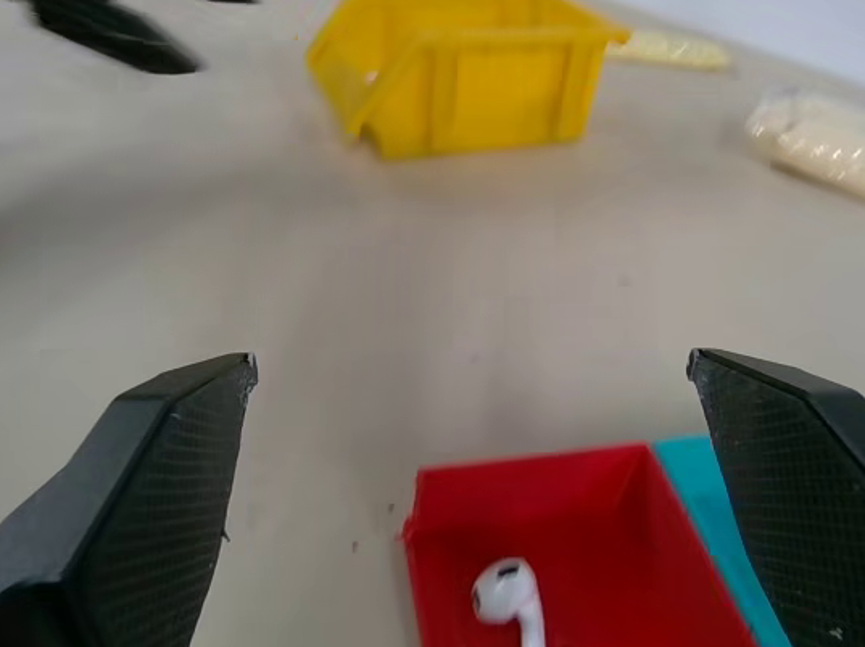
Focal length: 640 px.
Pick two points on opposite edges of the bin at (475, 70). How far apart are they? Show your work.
True size ≈ 19.1 cm
Edges: (311, 70), (600, 70)
Size in pixels = 600 - 311 = 289 px
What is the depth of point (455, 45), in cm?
34.9
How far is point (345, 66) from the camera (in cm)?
39.9
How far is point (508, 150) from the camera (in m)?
0.446
